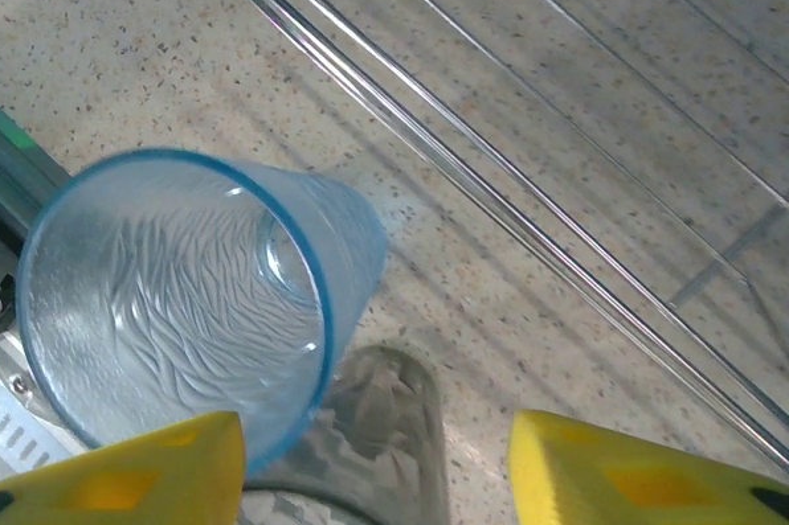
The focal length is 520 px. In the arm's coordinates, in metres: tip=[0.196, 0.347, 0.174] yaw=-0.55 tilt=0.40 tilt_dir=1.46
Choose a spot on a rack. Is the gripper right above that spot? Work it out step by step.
Rack: at (687, 154)
Spot straight below the gripper: (432, 285)
Offset right in the picture ≈ 0.110 m
Offset up in the picture ≈ 0.059 m
Picture right, in the arm's axes = (cos(yaw), sin(yaw)) = (cos(-0.55), sin(-0.55)) = (0.853, -0.523)
Picture up, in the arm's axes = (-sin(yaw), cos(yaw)) = (0.523, 0.853)
Move = offset right × picture right + offset up × picture up = 0.110 × (0.853, -0.523) + 0.059 × (0.523, 0.853) = (0.125, -0.007) m
New position = tip + move = (0.196, 0.347) + (0.125, -0.007) = (0.321, 0.340) m
Distance to move = √(0.125² + (-0.007)²) = 0.125 m
Lined up (within 0.02 m)? 0.125 ≥ 0.02, so no
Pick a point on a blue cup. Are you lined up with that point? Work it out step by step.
Blue cup: at (193, 284)
Spot straight below the gripper: (432, 285)
Offset right in the picture ≈ -0.082 m
Offset up in the picture ≈ 0.012 m
Picture right, in the arm's axes = (cos(yaw), sin(yaw)) = (cos(-0.55), sin(-0.55)) = (0.853, -0.523)
Picture up, in the arm's axes = (-sin(yaw), cos(yaw)) = (0.523, 0.853)
Move = offset right × picture right + offset up × picture up = -0.082 × (0.853, -0.523) + 0.012 × (0.523, 0.853) = (-0.064, 0.053) m
New position = tip + move = (0.196, 0.347) + (-0.064, 0.053) = (0.132, 0.400) m
Distance to move = √((-0.064)² + 0.053²) = 0.083 m
Lined up (within 0.02 m)? 0.083 ≥ 0.02, so no
